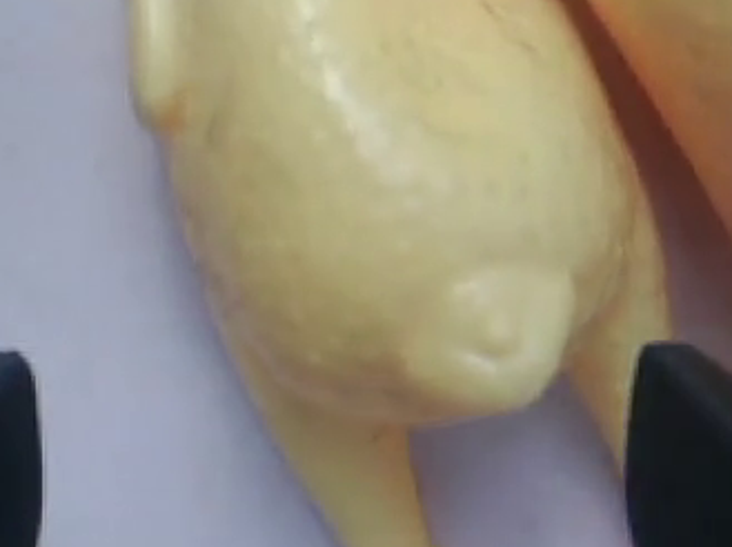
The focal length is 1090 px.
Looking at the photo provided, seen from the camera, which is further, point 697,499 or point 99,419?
point 99,419

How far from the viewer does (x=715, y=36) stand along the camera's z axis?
0.562 ft

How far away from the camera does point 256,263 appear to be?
6.85 inches

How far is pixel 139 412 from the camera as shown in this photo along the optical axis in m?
0.24

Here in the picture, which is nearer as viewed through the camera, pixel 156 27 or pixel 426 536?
pixel 156 27

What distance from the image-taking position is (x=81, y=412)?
0.24 metres

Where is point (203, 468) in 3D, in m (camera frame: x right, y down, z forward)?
(-0.034, 0.041, 0.239)

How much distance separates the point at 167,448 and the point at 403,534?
5.3cm

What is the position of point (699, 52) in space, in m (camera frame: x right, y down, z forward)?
(0.054, -0.036, 0.176)

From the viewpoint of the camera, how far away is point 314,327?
0.561ft

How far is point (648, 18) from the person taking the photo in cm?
18.2

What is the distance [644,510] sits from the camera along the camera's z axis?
0.395ft

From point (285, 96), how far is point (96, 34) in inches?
3.18

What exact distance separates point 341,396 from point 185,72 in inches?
2.33

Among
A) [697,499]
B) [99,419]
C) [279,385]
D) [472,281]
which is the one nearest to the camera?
[697,499]

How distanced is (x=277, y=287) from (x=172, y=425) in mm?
77

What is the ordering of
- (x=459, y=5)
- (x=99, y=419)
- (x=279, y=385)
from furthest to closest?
1. (x=99, y=419)
2. (x=279, y=385)
3. (x=459, y=5)

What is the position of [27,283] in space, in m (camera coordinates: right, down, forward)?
(-0.072, 0.002, 0.234)

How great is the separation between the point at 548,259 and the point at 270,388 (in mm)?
72

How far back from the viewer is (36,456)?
12.1 cm

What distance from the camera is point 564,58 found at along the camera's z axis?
0.609ft

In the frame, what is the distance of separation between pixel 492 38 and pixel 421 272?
45 mm

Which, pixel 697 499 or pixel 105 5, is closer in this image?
pixel 697 499
